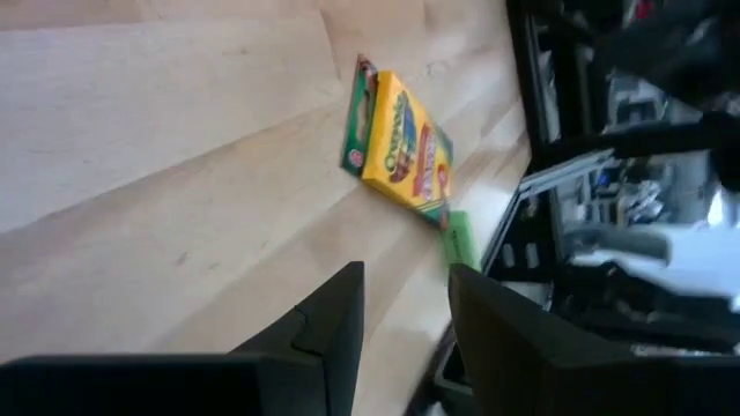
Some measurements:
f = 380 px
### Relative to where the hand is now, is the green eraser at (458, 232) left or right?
Right

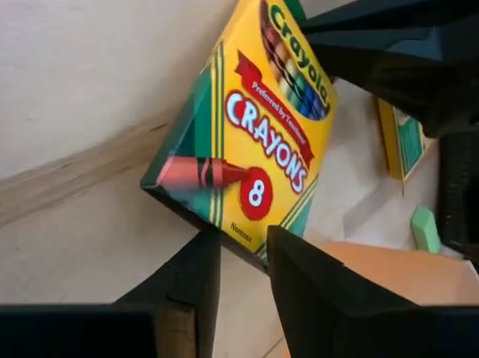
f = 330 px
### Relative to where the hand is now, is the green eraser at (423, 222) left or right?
Right

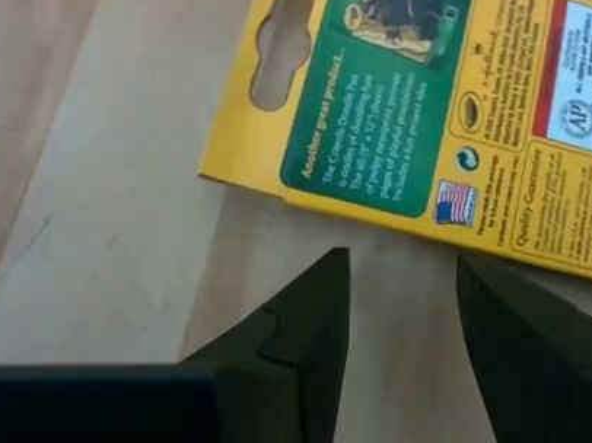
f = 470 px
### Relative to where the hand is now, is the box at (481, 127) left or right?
Right

